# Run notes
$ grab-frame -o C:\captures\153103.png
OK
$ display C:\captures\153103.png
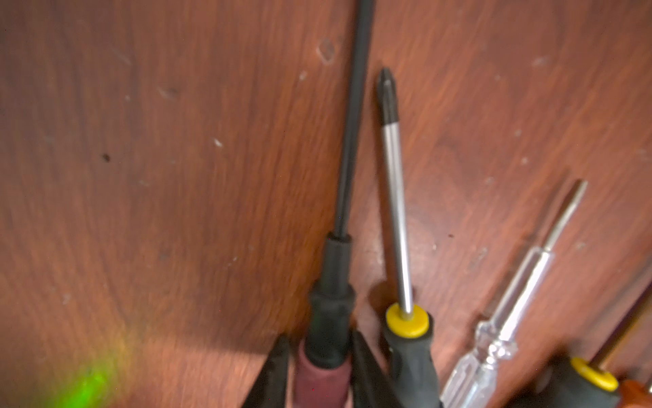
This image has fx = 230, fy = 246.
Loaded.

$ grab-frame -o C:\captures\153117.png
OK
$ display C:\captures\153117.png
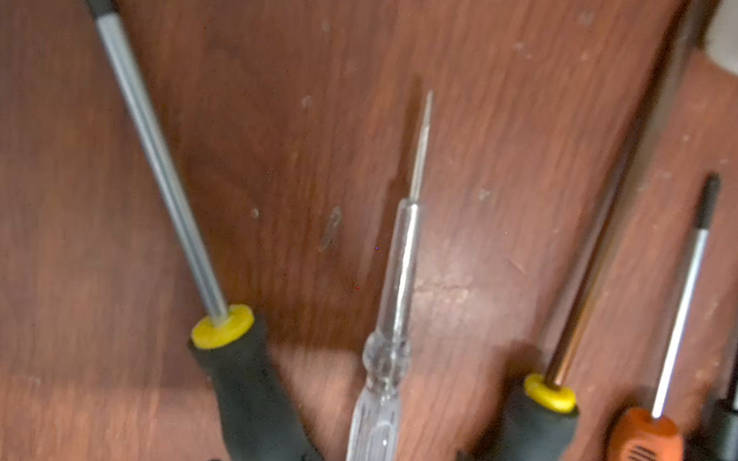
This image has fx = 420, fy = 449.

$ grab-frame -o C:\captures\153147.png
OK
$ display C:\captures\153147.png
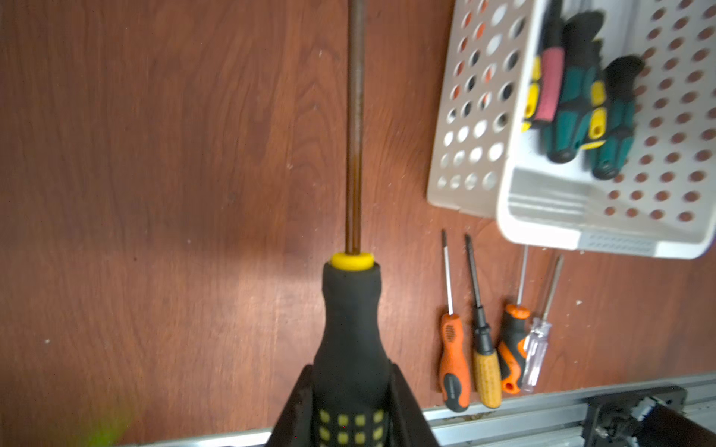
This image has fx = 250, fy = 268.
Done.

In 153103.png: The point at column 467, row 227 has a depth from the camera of 80 mm.
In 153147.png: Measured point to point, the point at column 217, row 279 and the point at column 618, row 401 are 493 mm apart.
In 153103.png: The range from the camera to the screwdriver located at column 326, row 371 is 78 mm.
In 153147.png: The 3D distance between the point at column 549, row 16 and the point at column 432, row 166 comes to 148 mm.
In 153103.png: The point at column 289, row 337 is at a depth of 94 mm.
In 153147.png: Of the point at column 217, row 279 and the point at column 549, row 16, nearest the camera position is the point at column 217, row 279.
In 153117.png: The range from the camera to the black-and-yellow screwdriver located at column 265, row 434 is 98 mm.
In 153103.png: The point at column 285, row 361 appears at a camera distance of 77 mm.
